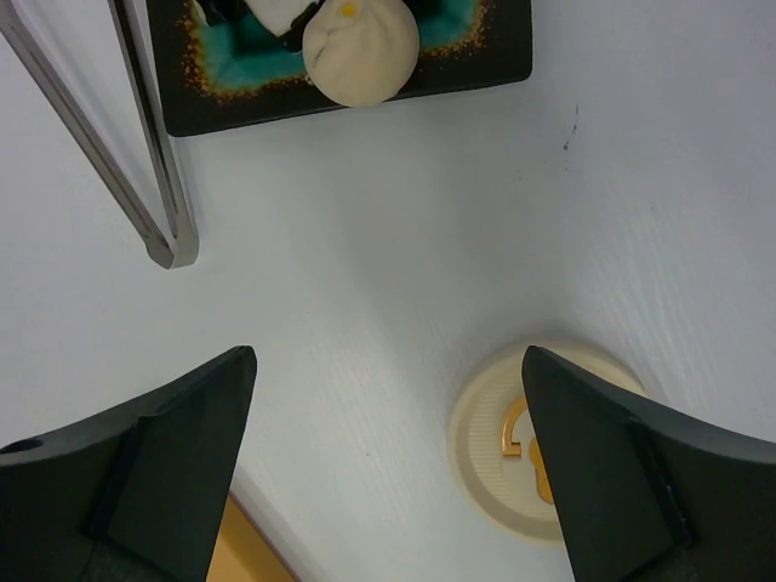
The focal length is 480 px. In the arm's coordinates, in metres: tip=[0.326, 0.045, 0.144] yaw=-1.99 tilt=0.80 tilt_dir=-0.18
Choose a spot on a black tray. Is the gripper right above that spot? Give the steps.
Black tray: at (484, 66)
Spot straight below the gripper: (444, 307)
Error right in the image: about 0.023 m
Error up in the image: about 0.126 m
Image right, in the arm's axes = (cos(yaw), sin(yaw)) = (cos(-1.99), sin(-1.99)) = (-0.407, -0.913)
Image up, in the arm's axes = (-sin(yaw), cos(yaw)) = (0.913, -0.407)
Move = error right * image right + error up * image up = 0.023 * (-0.407, -0.913) + 0.126 * (0.913, -0.407) = (0.106, -0.072) m
New position = tip + move = (0.326, 0.045) + (0.106, -0.072) = (0.432, -0.027) m
Length of the move = sqrt(0.106^2 + (-0.072)^2) = 0.128 m
Lined up (within 0.02 m)? 0.128 >= 0.02, so no
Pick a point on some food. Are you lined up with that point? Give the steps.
Food: at (360, 47)
Spot straight below the gripper: (444, 307)
Error right in the image: about -0.033 m
Error up in the image: about 0.128 m
Image right, in the arm's axes = (cos(yaw), sin(yaw)) = (cos(-1.99), sin(-1.99)) = (-0.407, -0.913)
Image up, in the arm's axes = (-sin(yaw), cos(yaw)) = (0.913, -0.407)
Move = error right * image right + error up * image up = -0.033 * (-0.407, -0.913) + 0.128 * (0.913, -0.407) = (0.130, -0.022) m
New position = tip + move = (0.326, 0.045) + (0.130, -0.022) = (0.456, 0.023) m
Length of the move = sqrt(0.130^2 + (-0.022)^2) = 0.132 m
Lined up (within 0.02 m)? 0.132 >= 0.02, so no
